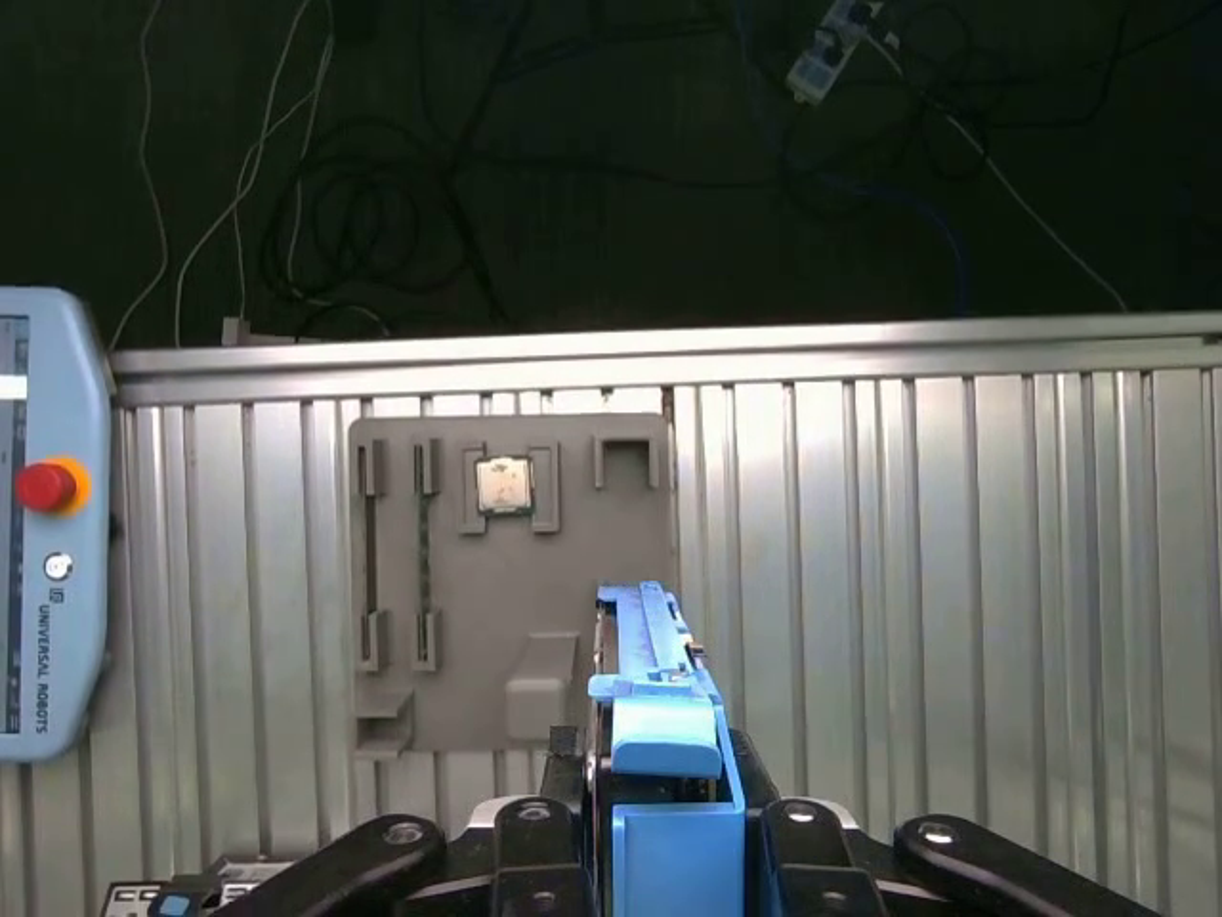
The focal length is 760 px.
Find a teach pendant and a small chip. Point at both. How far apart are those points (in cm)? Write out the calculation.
Teach pendant: at (39, 554), depth ≈ 46.0 cm
Small chip: at (501, 488), depth ≈ 47.5 cm
Difference in the image plane ≈ 28.6 cm
Depth difference = 47.5 - 46.0 = 1.5 cm
Distance = √(difference in the image plane² + depth difference²) = √(28.6² + 1.5²) = 28.6 cm
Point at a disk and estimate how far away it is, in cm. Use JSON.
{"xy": [659, 677], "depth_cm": 15.4}
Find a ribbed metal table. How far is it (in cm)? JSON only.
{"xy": [917, 575], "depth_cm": 49.7}
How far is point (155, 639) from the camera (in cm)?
49.5
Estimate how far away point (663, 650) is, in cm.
17.3
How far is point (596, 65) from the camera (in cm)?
131.2
